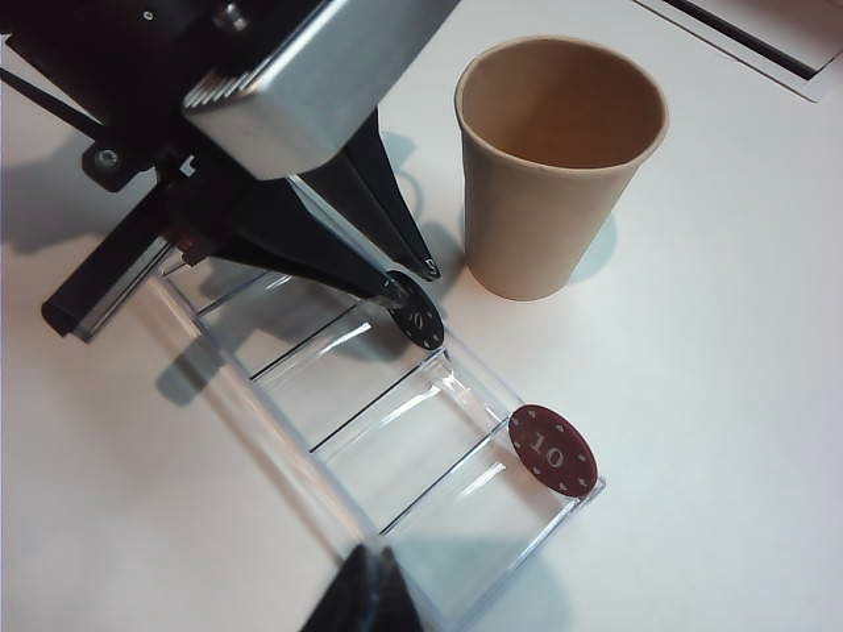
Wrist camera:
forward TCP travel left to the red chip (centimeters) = 10.0
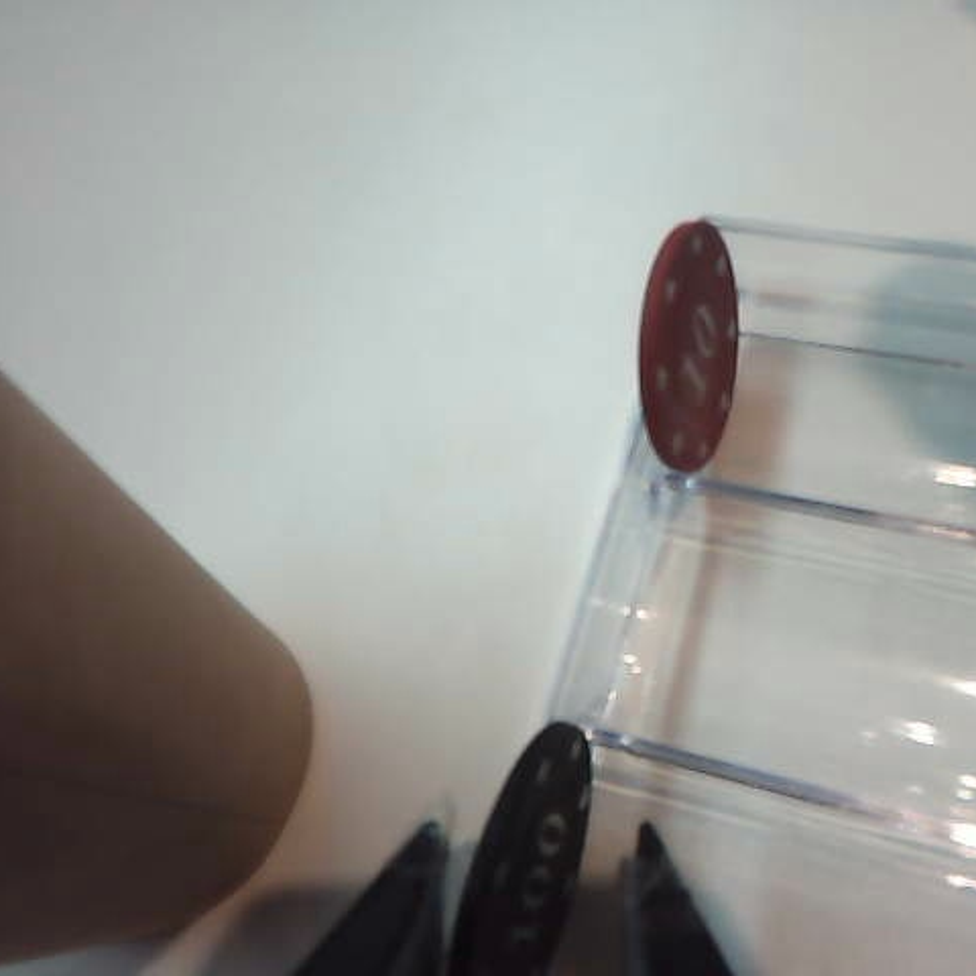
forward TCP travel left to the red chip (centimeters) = 6.9
